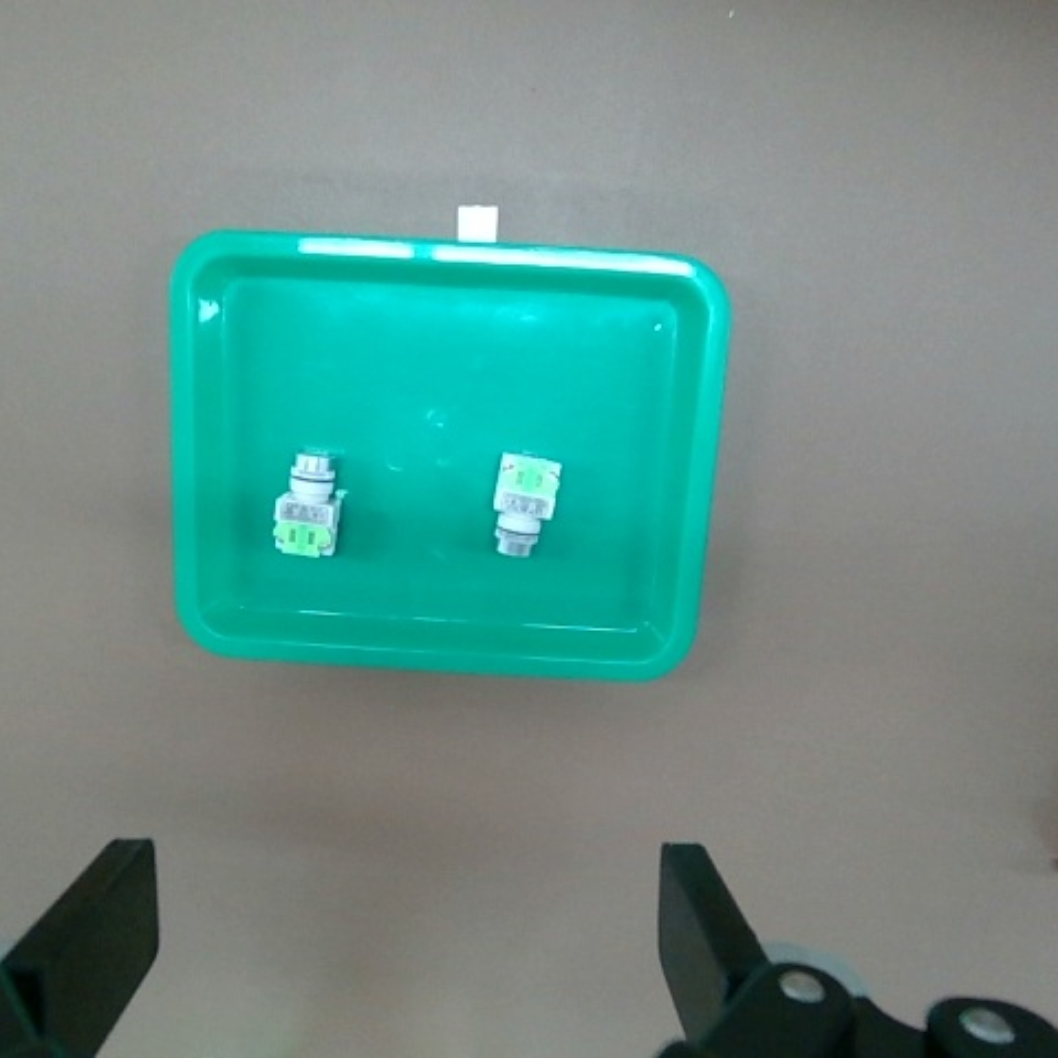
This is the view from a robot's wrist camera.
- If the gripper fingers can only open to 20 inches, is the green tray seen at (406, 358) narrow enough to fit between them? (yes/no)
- Yes.
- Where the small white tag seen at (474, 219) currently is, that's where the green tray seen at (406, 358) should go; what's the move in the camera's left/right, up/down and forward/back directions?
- Right: 1.7 inches / up: 3.2 inches / back: 0.8 inches.
